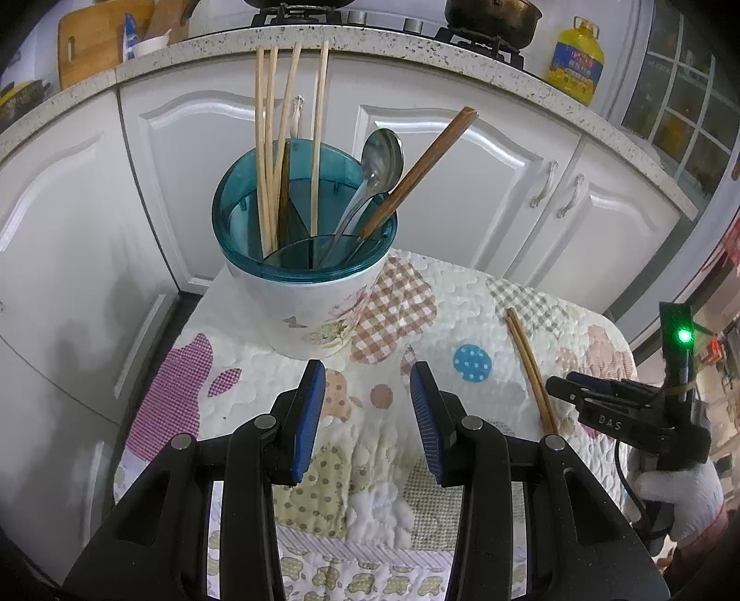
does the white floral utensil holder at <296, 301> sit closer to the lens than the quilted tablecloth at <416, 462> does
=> yes
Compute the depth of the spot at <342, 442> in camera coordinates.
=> Looks like 197 mm.
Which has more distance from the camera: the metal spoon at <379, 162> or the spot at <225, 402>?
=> I think the spot at <225, 402>.
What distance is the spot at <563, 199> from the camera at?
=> 432 mm from the camera.
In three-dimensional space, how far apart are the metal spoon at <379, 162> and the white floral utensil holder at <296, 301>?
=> Roughly 96 mm in a straight line.
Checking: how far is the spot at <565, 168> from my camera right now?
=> Somewhere near 382 mm.
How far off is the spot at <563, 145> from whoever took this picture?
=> Somewhere near 350 mm.
